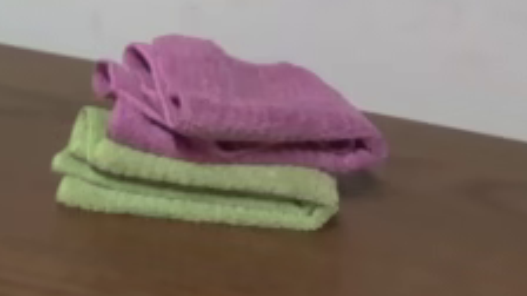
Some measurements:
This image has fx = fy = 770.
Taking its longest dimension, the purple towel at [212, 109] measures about 16.5 cm.
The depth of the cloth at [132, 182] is 43.7 cm.
